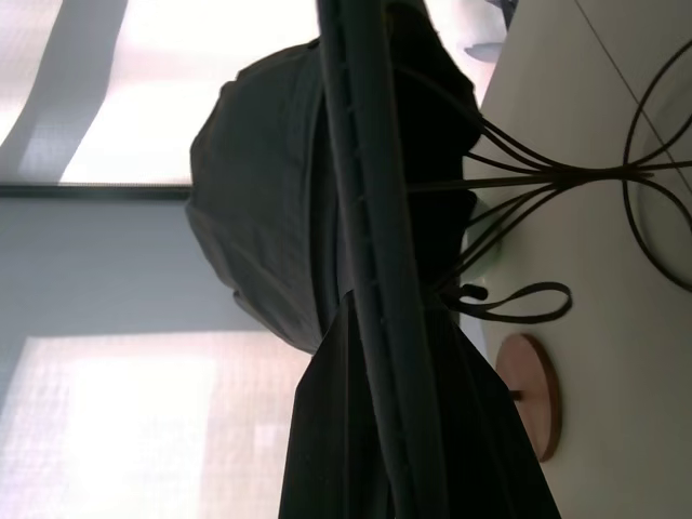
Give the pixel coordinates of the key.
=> I can't answer that: there isn't a key in the photo.
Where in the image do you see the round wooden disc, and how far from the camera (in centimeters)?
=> (535, 394), 45.3 cm
